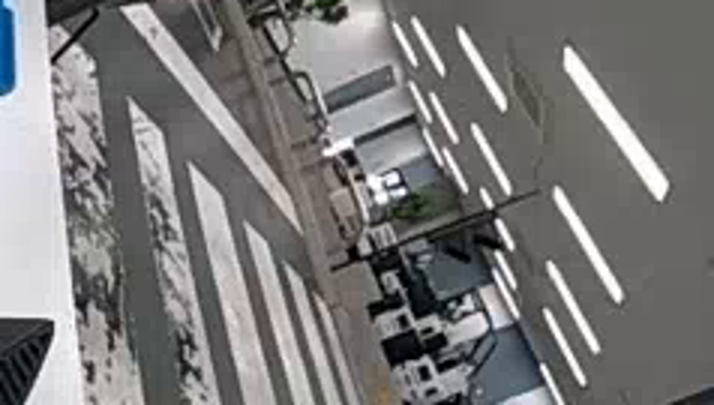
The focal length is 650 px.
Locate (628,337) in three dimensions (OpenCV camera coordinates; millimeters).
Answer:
(2702, 1337, 7032)

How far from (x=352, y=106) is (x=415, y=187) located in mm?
1260

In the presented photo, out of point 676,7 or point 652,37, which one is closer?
point 676,7

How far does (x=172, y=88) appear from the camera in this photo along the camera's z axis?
4.246 meters

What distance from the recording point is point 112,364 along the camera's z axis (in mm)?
2170

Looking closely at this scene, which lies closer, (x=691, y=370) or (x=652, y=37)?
(x=652, y=37)

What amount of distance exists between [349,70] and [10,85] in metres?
7.331

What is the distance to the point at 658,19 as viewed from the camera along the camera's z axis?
360.8 cm

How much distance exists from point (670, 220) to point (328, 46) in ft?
14.015

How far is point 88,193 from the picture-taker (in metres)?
2.460

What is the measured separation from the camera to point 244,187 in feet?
17.258

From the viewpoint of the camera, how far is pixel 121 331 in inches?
91.09

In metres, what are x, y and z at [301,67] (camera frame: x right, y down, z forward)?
(-0.670, -1.611, 7.624)

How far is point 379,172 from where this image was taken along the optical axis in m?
8.006

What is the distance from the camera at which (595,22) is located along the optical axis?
4346 mm

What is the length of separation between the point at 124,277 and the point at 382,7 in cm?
572.4

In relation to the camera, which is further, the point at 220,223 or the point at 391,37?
the point at 391,37

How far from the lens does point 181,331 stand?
2847mm

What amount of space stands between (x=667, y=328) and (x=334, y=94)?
4.158 m

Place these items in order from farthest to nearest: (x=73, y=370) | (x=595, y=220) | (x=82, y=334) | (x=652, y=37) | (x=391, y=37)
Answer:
(x=391, y=37), (x=595, y=220), (x=652, y=37), (x=82, y=334), (x=73, y=370)

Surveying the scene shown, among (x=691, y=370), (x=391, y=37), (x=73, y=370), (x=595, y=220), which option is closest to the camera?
(x=73, y=370)

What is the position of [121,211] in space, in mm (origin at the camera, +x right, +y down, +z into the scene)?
(-1003, 39, 2694)

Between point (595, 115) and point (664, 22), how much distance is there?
5.144 ft
